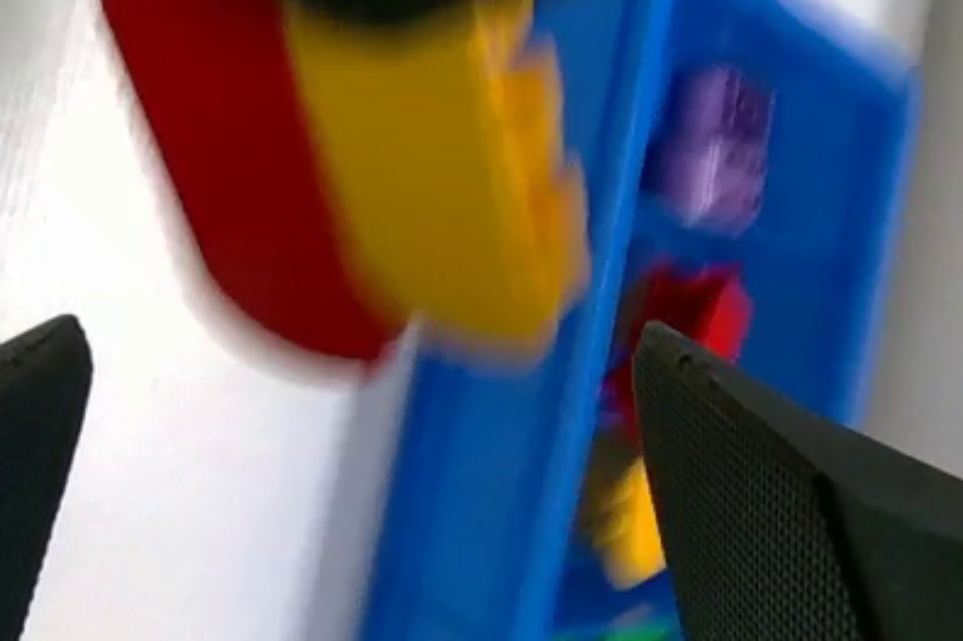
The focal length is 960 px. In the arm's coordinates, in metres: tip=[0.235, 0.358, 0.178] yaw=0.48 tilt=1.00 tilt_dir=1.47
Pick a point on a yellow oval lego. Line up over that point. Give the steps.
Yellow oval lego: at (459, 203)
Going straight down, the gripper lands at: (6, 241)
Error right in the picture: about -0.022 m, after correcting for the viewing angle (in raw pixels, the point is right of the landing spot)
Error up in the picture: about 0.026 m
Picture right, in the arm's axes = (cos(yaw), sin(yaw)) = (cos(0.48), sin(0.48)) = (0.887, 0.462)
Picture up, in the arm's axes = (-sin(yaw), cos(yaw)) = (-0.462, 0.887)
Move = error right * picture right + error up * picture up = -0.022 * (0.887, 0.462) + 0.026 * (-0.462, 0.887) = (-0.032, 0.013) m
Target = tip + move = (0.235, 0.358) + (-0.032, 0.013) = (0.203, 0.371) m
Length of the move = sqrt((-0.032)^2 + 0.013^2) = 0.035 m
Lined up already (within 0.02 m)? 0.035 >= 0.02, so no
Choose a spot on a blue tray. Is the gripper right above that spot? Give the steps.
Blue tray: at (481, 581)
Going straight down, the gripper lands at: (6, 241)
Error right in the picture: about 0.134 m
Error up in the picture: about -0.119 m
Picture right, in the arm's axes = (cos(yaw), sin(yaw)) = (cos(0.48), sin(0.48)) = (0.887, 0.462)
Picture up, in the arm's axes = (-sin(yaw), cos(yaw)) = (-0.462, 0.887)
Move = error right * picture right + error up * picture up = 0.134 * (0.887, 0.462) + (-0.119) * (-0.462, 0.887) = (0.174, -0.044) m
Target = tip + move = (0.235, 0.358) + (0.174, -0.044) = (0.409, 0.314) m
Length of the move = sqrt(0.174^2 + (-0.044)^2) = 0.179 m
Lined up (within 0.02 m)? 0.179 >= 0.02, so no
